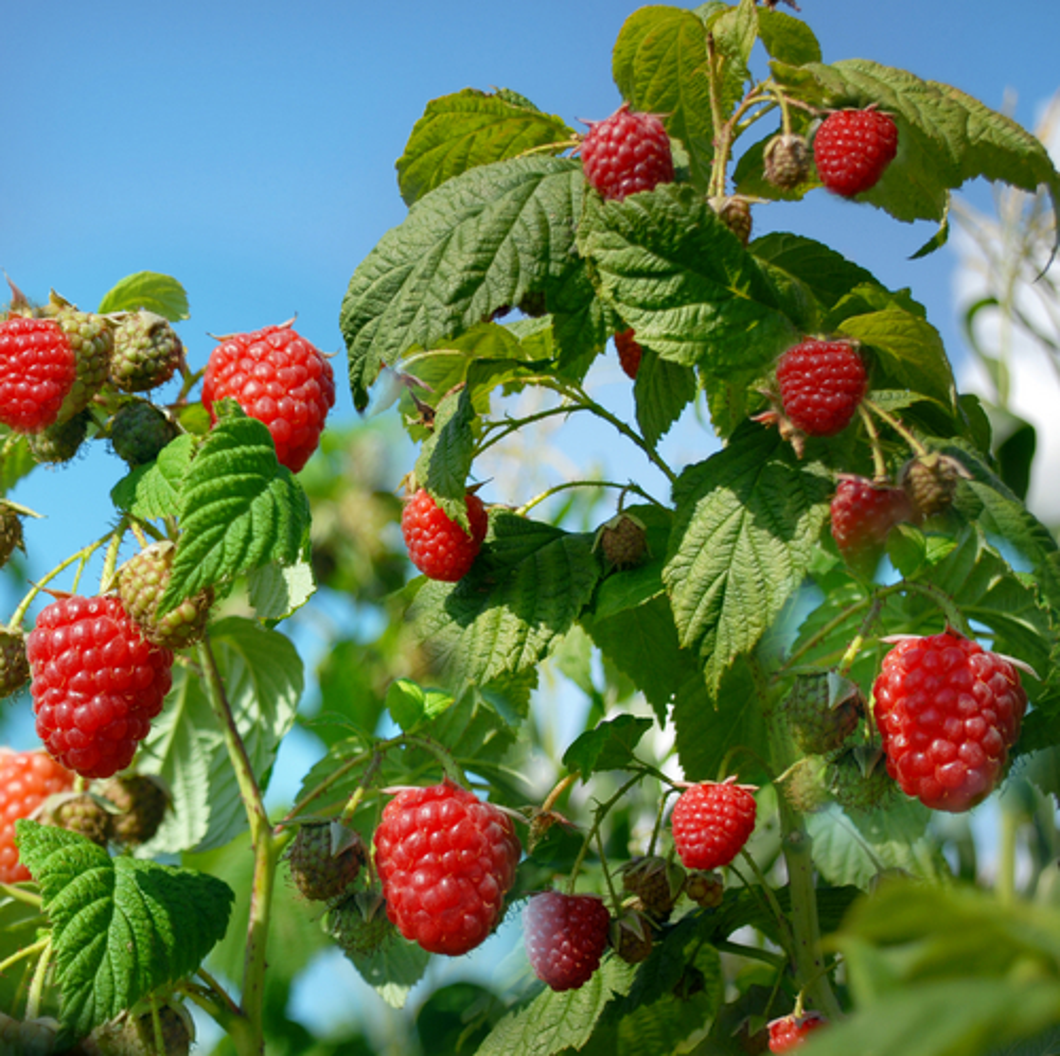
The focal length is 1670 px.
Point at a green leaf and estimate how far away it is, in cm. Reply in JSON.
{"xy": [740, 543], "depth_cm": 27.3}
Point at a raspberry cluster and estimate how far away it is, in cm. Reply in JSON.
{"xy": [94, 683], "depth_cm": 24.6}
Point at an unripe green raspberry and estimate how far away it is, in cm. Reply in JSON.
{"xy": [85, 355], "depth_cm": 26.1}
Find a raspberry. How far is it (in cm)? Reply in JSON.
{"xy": [446, 866], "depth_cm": 24.8}
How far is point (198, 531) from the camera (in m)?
0.236
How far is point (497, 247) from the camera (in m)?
0.282
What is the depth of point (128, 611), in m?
0.247
